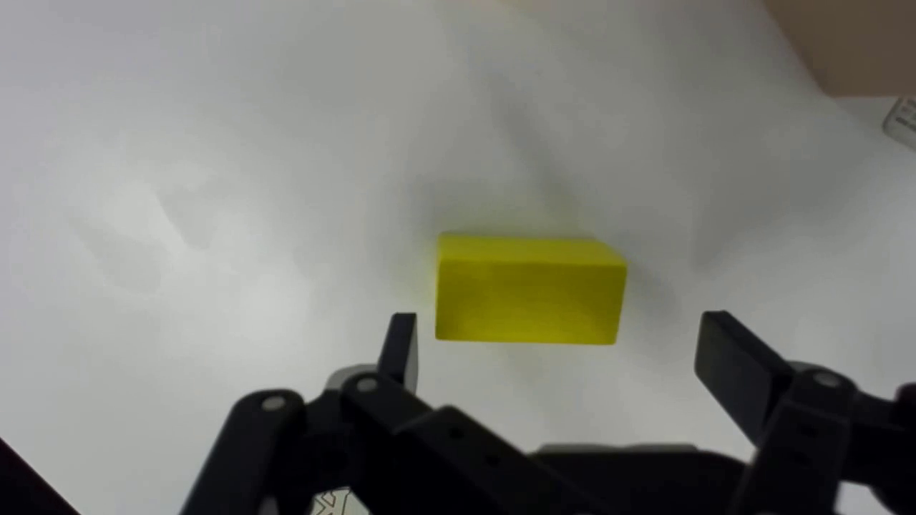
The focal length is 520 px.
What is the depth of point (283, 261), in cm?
18.7
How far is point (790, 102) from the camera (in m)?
0.18
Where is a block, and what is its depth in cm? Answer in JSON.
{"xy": [527, 300], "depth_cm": 16.5}
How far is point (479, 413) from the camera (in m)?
0.21
